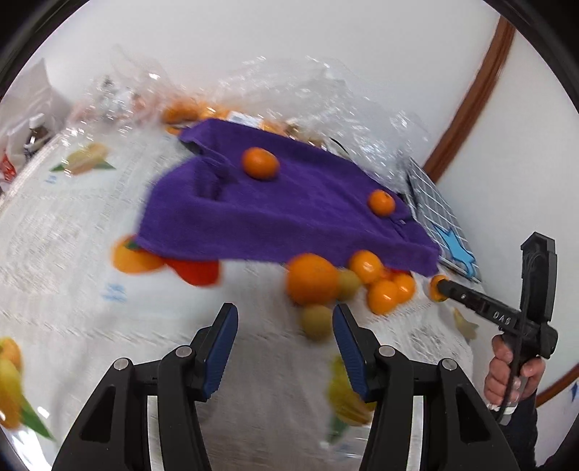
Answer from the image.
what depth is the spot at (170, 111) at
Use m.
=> 0.268 metres or so.
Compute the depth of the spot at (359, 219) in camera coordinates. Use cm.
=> The spot at (359, 219) sits about 29.2 centimetres away.
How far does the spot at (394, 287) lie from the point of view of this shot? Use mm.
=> It's roughly 183 millimetres from the lens.
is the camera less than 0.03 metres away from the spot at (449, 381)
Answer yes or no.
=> No.
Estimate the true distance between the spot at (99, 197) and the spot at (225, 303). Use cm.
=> 15.7 centimetres or so.
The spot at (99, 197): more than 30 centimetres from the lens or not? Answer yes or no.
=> No.
